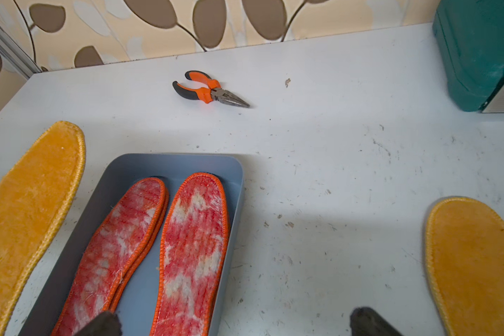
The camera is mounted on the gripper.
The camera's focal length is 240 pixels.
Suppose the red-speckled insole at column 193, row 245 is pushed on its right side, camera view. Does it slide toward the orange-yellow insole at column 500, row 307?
no
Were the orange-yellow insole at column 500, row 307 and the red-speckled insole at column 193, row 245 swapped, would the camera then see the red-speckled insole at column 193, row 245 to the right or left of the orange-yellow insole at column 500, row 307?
right
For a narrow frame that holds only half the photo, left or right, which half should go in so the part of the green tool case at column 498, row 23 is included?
right
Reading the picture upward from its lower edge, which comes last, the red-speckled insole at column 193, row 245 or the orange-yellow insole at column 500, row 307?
the red-speckled insole
